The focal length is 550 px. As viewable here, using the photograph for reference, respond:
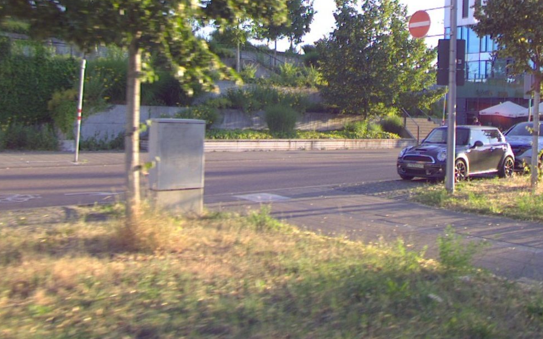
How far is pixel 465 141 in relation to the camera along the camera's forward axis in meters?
13.8

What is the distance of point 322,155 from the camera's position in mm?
20475

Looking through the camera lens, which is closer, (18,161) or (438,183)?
(438,183)

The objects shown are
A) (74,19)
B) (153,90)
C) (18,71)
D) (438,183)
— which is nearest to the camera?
(74,19)

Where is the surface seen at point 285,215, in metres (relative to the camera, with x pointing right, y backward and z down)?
(0.23, -8.76, 0.70)

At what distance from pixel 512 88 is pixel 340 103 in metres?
29.6

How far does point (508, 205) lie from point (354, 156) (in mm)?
11227

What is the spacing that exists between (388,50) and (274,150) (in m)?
7.49

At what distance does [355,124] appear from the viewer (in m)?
28.5

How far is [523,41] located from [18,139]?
1691 cm

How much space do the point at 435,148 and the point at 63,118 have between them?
13.4 meters

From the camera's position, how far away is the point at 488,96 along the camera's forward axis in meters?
50.9

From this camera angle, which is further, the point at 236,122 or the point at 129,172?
the point at 236,122

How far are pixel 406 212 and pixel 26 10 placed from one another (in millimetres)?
6657

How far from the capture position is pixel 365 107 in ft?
92.0

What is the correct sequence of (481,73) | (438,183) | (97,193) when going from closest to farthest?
(97,193) → (438,183) → (481,73)

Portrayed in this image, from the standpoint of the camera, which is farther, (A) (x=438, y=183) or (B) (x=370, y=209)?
(A) (x=438, y=183)

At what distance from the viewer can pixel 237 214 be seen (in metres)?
8.39

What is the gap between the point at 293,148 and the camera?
23.1 metres

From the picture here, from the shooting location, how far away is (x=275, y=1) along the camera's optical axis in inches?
197

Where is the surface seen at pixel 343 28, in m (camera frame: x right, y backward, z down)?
(3.65, -27.10, -6.82)

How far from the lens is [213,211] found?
8.64 meters

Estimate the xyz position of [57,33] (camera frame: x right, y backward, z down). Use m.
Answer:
(-2.21, -5.68, -1.36)
